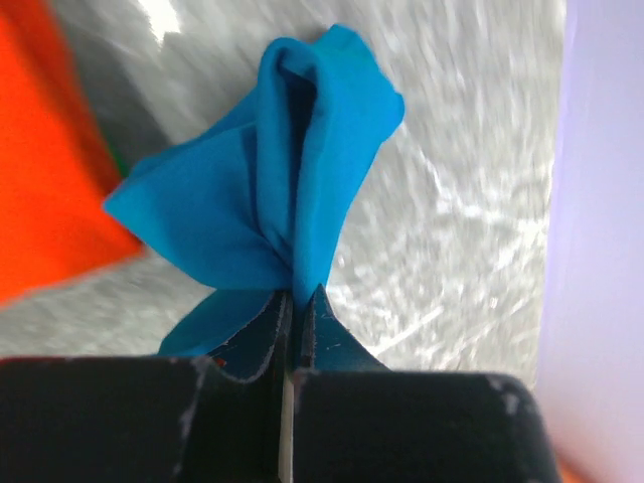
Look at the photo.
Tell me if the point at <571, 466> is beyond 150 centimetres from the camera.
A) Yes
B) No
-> B
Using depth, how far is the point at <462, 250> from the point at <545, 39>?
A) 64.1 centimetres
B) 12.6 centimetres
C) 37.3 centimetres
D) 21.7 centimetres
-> D
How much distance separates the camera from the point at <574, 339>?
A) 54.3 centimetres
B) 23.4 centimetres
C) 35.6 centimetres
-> A
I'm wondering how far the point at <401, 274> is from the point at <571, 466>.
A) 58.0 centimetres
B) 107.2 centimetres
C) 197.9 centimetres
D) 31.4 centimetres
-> A
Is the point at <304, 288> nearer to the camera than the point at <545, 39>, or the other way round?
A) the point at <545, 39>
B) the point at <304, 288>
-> B
